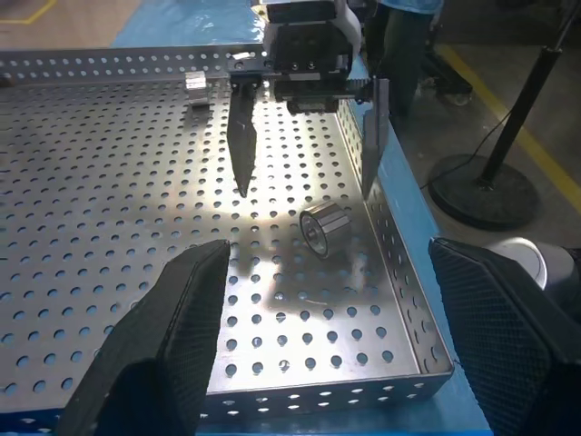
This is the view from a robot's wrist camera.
> So how far away from us is the spot at pixel <411, 413> in this picture? Use inches.
7.1 in
> How far away from the viewer does the spot at pixel <398, 290> sit? Use inches.
8.8 in
> Give me the depth of the spot at pixel <264, 61>. Use inches.
8.7 in
> Compared with the spot at pixel <396, 341>, is the spot at pixel <306, 235> farther from the camera? Reply YES or NO.
YES
> depth of the spot at pixel <326, 350>
Use inches.
8.0 in
> how far away is the spot at pixel <505, 248> from the camera in this shot
Use inches.
15.1 in
